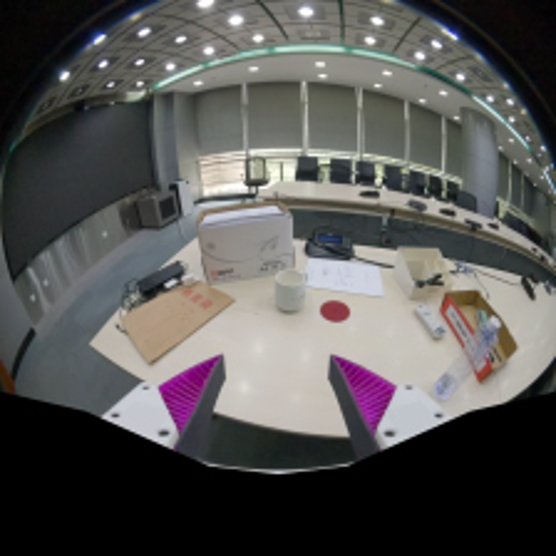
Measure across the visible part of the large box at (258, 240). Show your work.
Real span ≈ 30.4 cm
Endpoints: (199, 248), (291, 236)
Span in pixels = sqrt((291 - 199)^2 + (248 - 236)^2) = 93 px
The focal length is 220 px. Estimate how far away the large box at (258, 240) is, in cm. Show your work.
Depth = focal length * real span / span in pixels = 220 * 30.4 / 93 = 71.9 cm
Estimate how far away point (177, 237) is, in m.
3.454
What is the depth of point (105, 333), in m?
0.526
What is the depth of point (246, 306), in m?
0.659
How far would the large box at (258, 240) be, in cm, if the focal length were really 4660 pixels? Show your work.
Depth = focal length * real span / span in pixels = 4660 * 30.4 / 93 = 1523.3 cm
